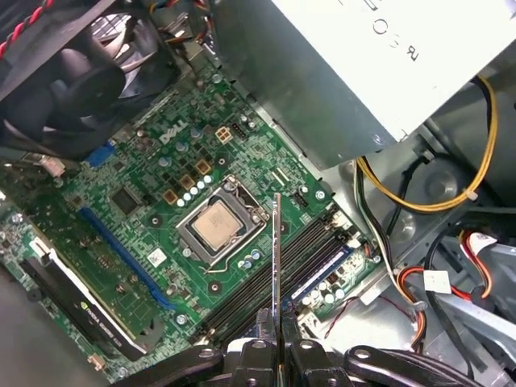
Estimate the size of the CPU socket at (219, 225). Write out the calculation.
Physical span ~ 7.0 cm
Endpoints: (191, 254), (251, 196)
Span in pixels = sqrt((251 - 191)**2 + (254 - 196)**2) = 83 px
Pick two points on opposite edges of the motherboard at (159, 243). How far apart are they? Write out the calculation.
Physical span ~ 25.1 cm
Endpoints: (41, 303), (306, 169)
Span in pixels = sqrt((306 - 41)**2 + (303 - 169)**2) = 297 px
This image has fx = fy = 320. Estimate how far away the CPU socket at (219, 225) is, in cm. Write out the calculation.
Distance = focal length * physical span / span in pixels = 320 * 7.0 / 83 = 27.0 cm
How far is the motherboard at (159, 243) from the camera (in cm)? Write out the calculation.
Distance = focal length * physical span / span in pixels = 320 * 25.1 / 297 = 27.0 cm
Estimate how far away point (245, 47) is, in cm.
20.3
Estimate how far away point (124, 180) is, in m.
0.269
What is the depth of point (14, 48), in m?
0.122
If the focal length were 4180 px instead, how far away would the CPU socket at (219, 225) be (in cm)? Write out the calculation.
Distance = focal length * physical span / span in pixels = 4180 * 7.0 / 83 = 352.5 cm
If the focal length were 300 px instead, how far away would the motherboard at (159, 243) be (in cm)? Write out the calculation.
Distance = focal length * physical span / span in pixels = 300 * 25.1 / 297 = 25.4 cm
